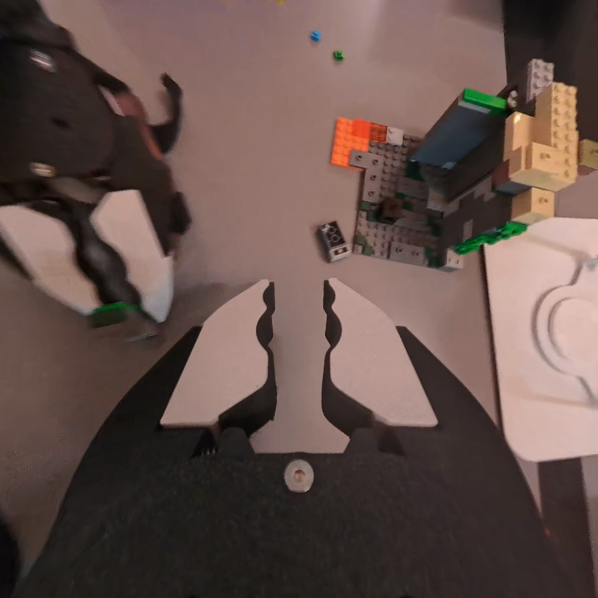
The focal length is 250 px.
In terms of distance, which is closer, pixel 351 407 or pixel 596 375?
pixel 351 407

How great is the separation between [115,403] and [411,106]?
0.377 meters

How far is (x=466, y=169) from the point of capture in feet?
0.714

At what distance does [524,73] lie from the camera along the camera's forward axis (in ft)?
0.576

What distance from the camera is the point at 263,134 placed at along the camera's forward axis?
0.753ft

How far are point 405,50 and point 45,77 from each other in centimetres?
31.5

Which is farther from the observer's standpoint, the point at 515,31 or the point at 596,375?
the point at 515,31

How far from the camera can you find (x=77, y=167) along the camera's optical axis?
0.394 feet

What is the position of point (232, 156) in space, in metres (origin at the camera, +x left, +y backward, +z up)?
(0.059, -0.223, 0.126)

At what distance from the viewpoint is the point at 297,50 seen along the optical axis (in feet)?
0.802

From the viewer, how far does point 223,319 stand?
0.097 m

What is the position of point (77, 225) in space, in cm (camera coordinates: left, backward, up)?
(13.2, -14.9, 4.4)

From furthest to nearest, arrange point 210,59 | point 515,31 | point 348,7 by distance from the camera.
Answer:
point 515,31 → point 348,7 → point 210,59

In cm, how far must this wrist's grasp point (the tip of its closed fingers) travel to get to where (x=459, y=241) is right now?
15.4

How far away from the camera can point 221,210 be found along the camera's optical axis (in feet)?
0.708

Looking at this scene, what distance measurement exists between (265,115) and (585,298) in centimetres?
35.5

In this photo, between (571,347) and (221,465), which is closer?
(221,465)

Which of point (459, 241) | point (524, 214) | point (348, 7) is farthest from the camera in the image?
point (348, 7)

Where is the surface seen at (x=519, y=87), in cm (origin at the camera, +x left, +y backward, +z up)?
(-15.6, -17.7, 14.9)

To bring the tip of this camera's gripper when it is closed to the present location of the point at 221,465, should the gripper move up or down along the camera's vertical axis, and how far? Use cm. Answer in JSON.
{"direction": "down", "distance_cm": 4.2}

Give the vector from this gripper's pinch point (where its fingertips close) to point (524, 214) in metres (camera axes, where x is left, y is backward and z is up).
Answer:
(-0.142, -0.014, 0.045)

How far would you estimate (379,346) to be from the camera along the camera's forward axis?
0.279 feet

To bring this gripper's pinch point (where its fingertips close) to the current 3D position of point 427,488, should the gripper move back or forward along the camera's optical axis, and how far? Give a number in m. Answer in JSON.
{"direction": "back", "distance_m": 0.096}

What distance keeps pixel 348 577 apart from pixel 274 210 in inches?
8.75

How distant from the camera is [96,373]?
18.7cm

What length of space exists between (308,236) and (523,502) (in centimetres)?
20.2

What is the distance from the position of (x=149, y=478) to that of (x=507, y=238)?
235mm
